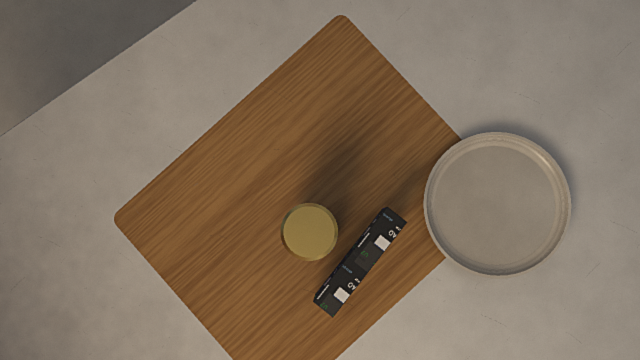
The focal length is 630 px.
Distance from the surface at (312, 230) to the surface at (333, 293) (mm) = 84
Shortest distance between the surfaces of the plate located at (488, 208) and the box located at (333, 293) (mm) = 32
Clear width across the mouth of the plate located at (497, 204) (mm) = 183
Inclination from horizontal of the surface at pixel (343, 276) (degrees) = 0
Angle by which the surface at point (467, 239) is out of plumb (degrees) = 90
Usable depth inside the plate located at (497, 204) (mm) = 11
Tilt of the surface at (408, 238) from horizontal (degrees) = 0
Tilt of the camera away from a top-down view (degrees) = 5
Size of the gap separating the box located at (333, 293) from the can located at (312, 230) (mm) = 20
